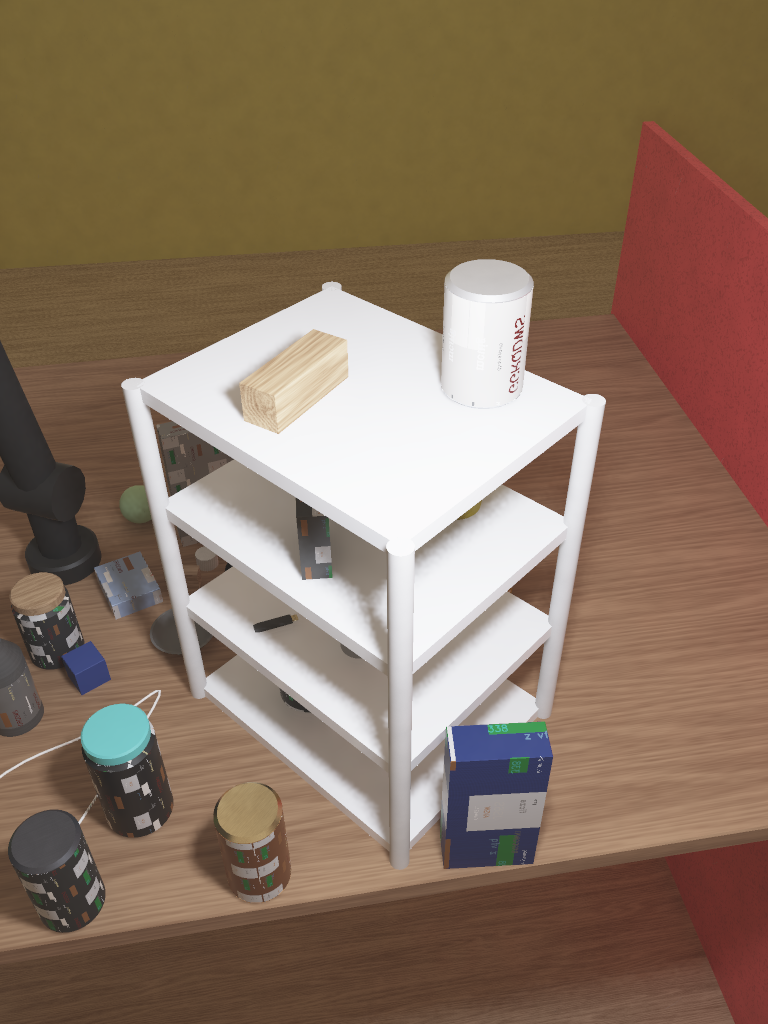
Tell me how far it is between point x=332, y=611 and the can at x=57, y=870. Use cm.
Answer:
Approx. 34.8 cm
Can you measure the block at x=294, y=381 to the box at x=493, y=793? Use cm.
Answer:
Approx. 42.9 cm
Distance of the can at x=57, y=870 from the lens? Use cm.
Answer:
Approx. 84.8 cm
Estimate how far from the lens the block at x=294, y=381 is. Use cm.
Answer:
Approx. 78.5 cm
Estimate how far from the lens the box at x=493, y=793 is. Use cm.
Answer:
Approx. 87.9 cm
What's the depth of point x=65, y=994 in this frame? Use cm.
Answer:
Approx. 172.0 cm
